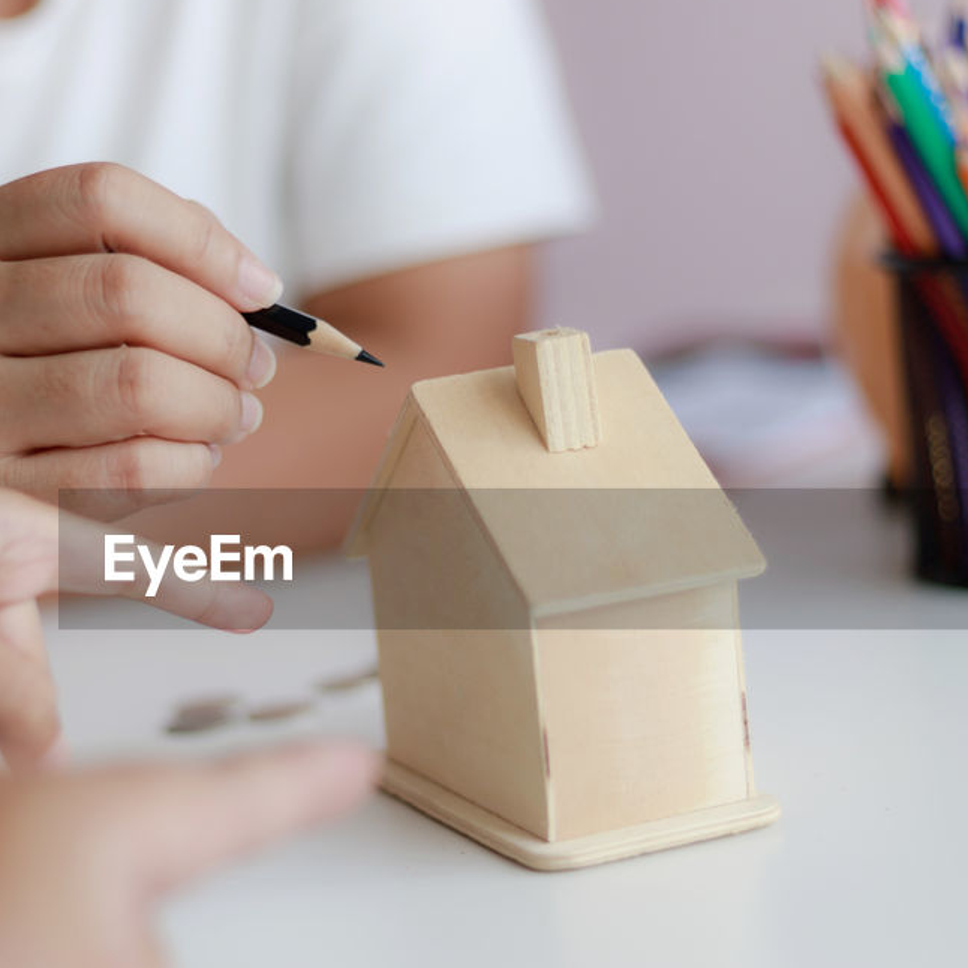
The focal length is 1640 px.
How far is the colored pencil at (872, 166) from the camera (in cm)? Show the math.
Edges: (832, 58), (915, 253)
Actual size parallel to the image plane ≈ 7.1 cm
Size in the image = sqrt((915 - 832)^2 + (253 - 58)^2) = 212 px
Distance from the camera = focal length * actual size / size in the image = 1640 * 7.1 / 212 = 54.9 cm
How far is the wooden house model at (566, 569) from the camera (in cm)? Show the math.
Edges: (560, 330), (560, 871)
Actual size parallel to the image plane ≈ 12.3 cm
Size in the image = 871 - 330 = 541 px
Distance from the camera = focal length * actual size / size in the image = 1640 * 12.3 / 541 = 37.3 cm
